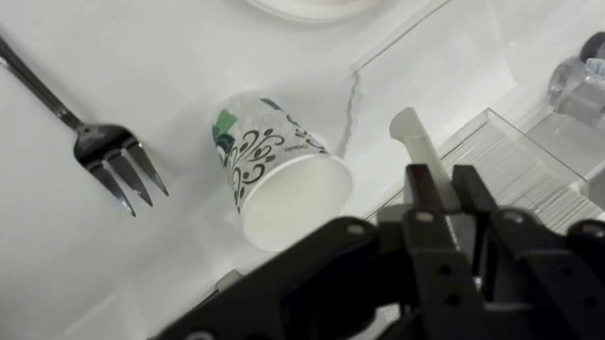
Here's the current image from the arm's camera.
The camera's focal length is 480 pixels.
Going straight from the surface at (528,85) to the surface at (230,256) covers 41.7 cm.
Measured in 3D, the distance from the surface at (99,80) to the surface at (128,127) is 4.4 cm.
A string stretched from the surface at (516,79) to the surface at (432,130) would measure 12.7 cm.
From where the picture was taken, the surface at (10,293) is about 43.1 cm away.
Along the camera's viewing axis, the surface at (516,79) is 56.5 cm out.
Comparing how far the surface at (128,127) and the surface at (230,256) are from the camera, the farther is the surface at (230,256).
